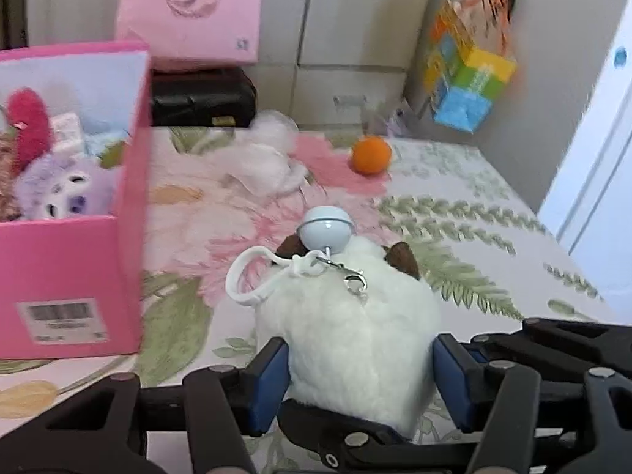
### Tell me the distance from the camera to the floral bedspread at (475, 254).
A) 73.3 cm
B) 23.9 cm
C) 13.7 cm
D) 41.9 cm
D

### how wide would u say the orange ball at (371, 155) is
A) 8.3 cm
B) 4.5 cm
B

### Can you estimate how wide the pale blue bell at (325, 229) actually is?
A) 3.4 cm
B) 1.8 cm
B

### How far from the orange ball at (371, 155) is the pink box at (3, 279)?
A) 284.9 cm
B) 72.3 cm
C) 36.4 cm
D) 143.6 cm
C

